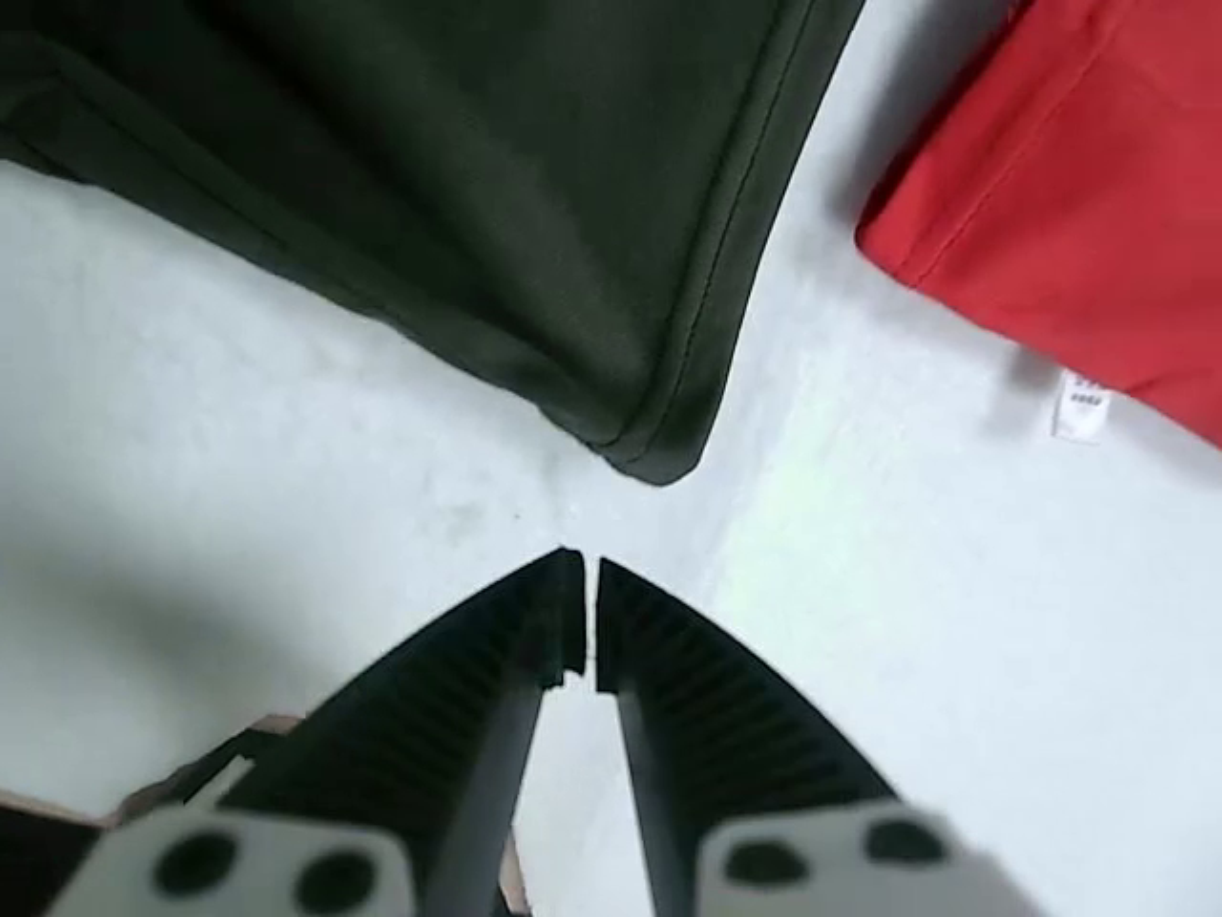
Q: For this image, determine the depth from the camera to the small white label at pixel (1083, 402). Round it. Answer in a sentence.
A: From the lens, the small white label at pixel (1083, 402) is about 21 centimeters away.
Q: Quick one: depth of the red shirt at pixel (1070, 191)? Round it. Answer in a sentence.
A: Measured from the camera, the red shirt at pixel (1070, 191) is 18 centimeters away.
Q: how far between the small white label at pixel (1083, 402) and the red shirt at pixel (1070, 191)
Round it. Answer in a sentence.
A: The small white label at pixel (1083, 402) and the red shirt at pixel (1070, 191) are 6 centimeters apart.
